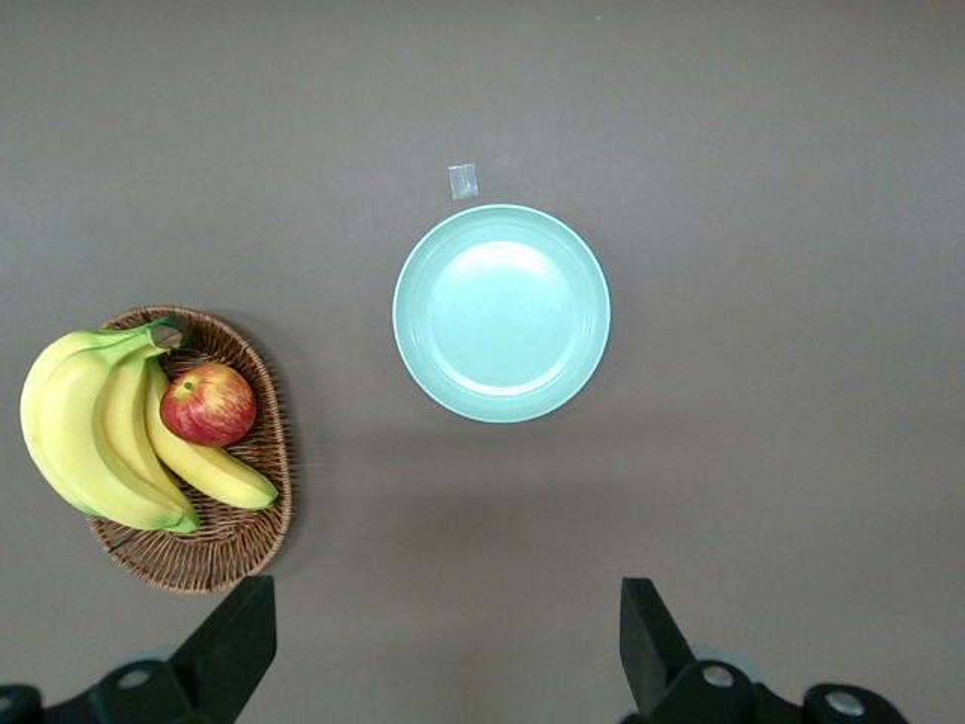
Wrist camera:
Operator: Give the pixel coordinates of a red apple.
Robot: (x=208, y=403)
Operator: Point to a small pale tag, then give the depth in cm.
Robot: (x=462, y=181), 54.0 cm
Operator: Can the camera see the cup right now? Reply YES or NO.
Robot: NO
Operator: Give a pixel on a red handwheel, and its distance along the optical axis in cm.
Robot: Red handwheel not found
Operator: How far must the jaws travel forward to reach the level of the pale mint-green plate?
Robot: About 39.4 cm
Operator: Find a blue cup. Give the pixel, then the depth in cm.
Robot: Not in frame
